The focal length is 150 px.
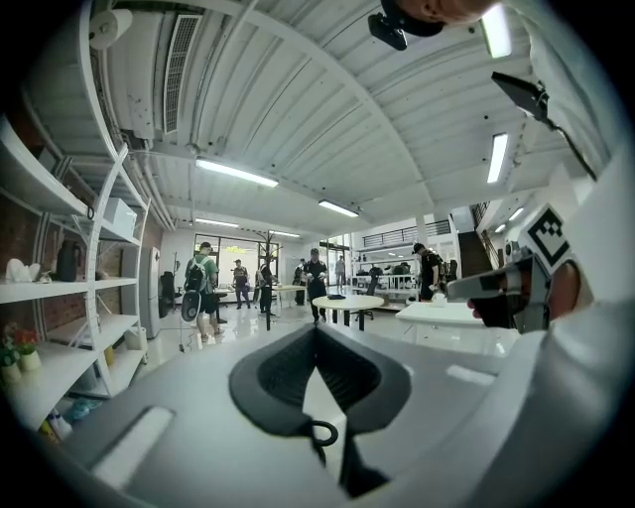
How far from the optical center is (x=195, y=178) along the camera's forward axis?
2.179m

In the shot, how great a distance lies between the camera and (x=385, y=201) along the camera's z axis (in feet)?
11.184

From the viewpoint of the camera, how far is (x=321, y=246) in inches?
223.22

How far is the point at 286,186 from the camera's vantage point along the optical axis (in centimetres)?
253.7

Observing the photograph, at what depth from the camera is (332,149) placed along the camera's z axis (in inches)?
73.94

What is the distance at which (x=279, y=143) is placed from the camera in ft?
5.665

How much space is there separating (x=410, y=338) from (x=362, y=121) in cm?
316.0

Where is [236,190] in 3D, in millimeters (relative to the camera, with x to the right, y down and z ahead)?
(-1665, -1393, 2783)

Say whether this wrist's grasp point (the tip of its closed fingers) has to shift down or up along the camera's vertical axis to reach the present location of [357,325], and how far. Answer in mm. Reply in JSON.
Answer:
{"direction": "down", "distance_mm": 1401}

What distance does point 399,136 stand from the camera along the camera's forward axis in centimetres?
137.1

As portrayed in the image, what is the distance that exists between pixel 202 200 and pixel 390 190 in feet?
14.137

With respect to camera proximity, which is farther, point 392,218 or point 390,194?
point 392,218

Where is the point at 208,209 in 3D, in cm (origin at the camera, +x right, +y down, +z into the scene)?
(-266.1, -115.8, 317.9)

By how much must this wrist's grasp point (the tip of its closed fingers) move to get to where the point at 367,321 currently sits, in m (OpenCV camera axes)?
(1.145, 1.424, 3.019)

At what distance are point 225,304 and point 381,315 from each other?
195.12 inches

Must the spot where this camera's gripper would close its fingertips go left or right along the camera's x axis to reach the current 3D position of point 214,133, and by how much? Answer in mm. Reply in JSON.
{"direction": "left", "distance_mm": 1295}

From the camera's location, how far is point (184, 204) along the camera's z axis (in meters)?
2.790

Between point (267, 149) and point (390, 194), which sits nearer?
point (267, 149)

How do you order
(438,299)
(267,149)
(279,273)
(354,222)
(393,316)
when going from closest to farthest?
(438,299) → (267,149) → (393,316) → (354,222) → (279,273)

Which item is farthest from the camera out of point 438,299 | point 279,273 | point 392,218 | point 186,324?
point 279,273

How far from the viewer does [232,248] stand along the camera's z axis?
479.9 centimetres

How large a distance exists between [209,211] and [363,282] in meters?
4.618

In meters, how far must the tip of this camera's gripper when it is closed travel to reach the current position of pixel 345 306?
1.679

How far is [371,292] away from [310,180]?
109.69 inches

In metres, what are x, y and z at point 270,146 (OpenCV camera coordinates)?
(-0.637, -1.532, 1.766)

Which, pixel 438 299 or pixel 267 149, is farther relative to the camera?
pixel 267 149

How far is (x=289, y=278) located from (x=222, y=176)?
4.180 m
